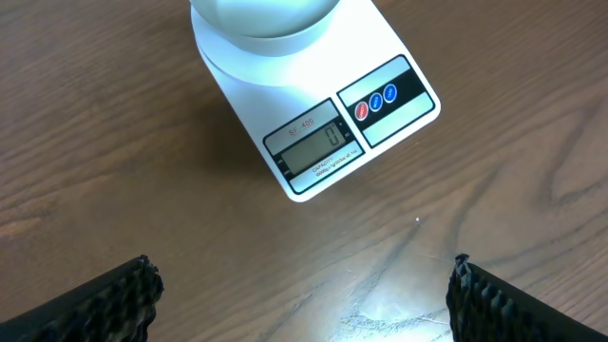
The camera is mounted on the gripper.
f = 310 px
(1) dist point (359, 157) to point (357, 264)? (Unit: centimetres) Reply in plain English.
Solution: Measured point to point, point (359, 157) and point (357, 264) are 9 cm apart.
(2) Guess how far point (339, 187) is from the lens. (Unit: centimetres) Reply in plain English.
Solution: Point (339, 187) has a depth from the camera of 27 cm.
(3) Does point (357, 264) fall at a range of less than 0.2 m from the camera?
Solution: nope
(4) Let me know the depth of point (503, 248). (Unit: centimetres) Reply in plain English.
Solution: The distance from the camera to point (503, 248) is 26 cm.
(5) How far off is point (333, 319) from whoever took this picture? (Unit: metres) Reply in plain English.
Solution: The estimated depth of point (333, 319) from the camera is 0.25 m.
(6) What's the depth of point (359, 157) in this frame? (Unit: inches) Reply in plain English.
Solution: Point (359, 157) is at a depth of 10 in.
